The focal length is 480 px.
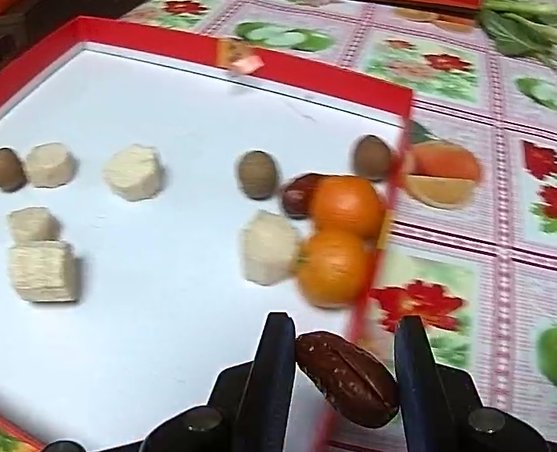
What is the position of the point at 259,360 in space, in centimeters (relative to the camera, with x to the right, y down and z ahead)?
(-0.5, 2.9, 10.0)

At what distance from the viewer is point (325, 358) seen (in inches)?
4.70

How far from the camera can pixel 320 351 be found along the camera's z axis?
121 millimetres

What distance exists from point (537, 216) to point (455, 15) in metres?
0.287

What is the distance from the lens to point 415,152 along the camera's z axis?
284 mm

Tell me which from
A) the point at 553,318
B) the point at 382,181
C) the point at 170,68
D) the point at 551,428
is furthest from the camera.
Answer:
the point at 170,68

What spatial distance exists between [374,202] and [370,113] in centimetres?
10.8

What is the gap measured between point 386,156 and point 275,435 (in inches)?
7.36

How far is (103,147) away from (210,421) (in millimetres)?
219

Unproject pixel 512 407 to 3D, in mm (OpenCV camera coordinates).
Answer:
(95, 77, 174)

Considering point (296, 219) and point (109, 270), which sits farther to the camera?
point (296, 219)

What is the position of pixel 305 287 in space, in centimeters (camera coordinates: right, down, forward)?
(1.1, 2.5, 19.4)

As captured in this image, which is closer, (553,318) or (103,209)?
(553,318)

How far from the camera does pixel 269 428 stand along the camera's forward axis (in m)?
0.084

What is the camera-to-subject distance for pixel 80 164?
0.255m

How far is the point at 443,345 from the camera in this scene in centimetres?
19.6

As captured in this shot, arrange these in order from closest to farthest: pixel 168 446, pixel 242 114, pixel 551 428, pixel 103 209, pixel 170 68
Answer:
1. pixel 168 446
2. pixel 551 428
3. pixel 103 209
4. pixel 242 114
5. pixel 170 68

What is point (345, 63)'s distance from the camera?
35.2 centimetres

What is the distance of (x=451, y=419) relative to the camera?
0.078 m

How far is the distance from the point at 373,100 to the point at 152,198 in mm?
150

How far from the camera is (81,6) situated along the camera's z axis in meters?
1.314

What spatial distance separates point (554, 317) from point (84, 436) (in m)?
0.213
